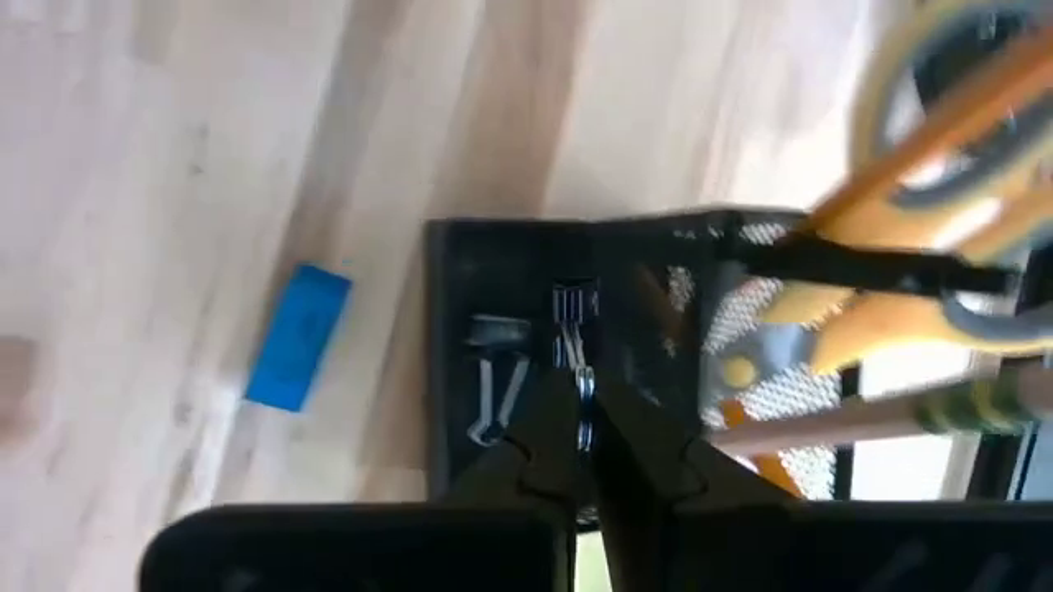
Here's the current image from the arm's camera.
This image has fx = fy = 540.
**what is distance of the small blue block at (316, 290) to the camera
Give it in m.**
0.181 metres

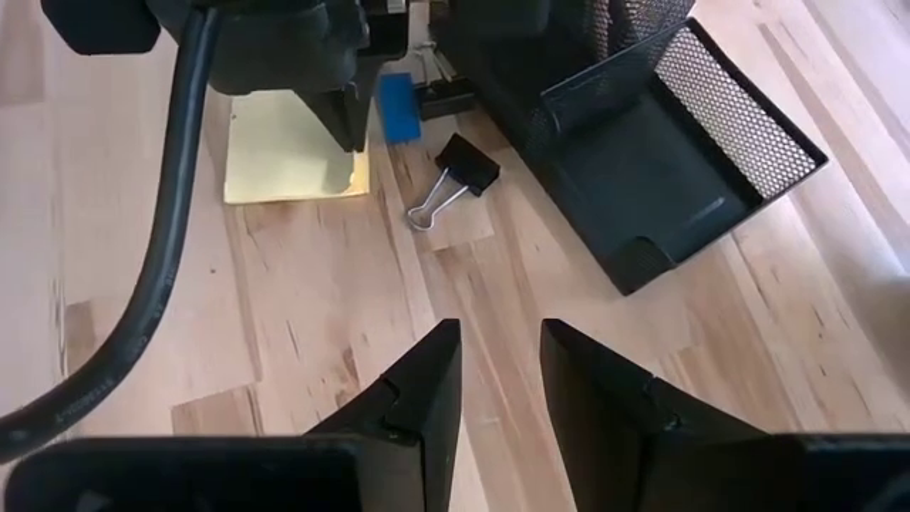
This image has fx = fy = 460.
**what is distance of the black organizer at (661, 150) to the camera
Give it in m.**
0.272 metres

